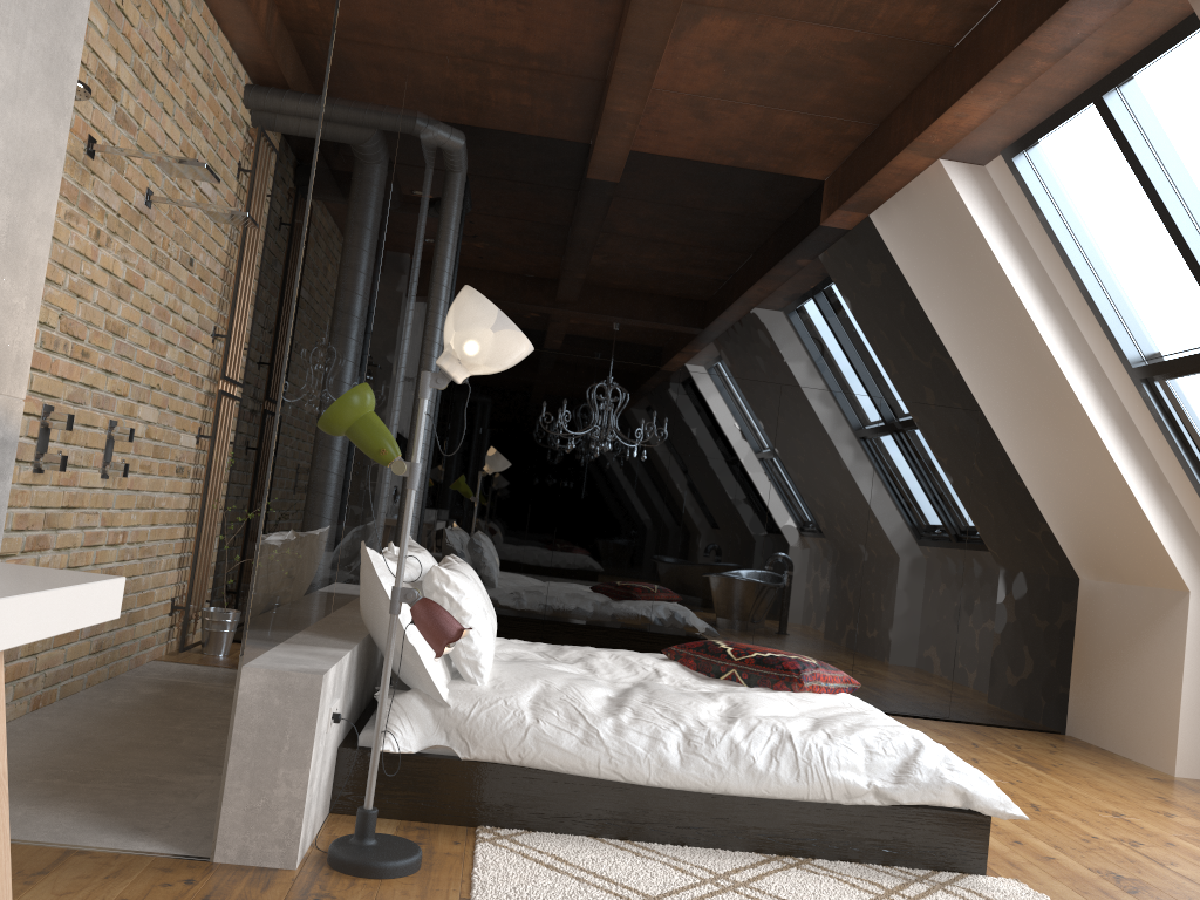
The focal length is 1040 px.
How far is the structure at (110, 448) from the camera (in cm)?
435.0
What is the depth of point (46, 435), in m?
3.69
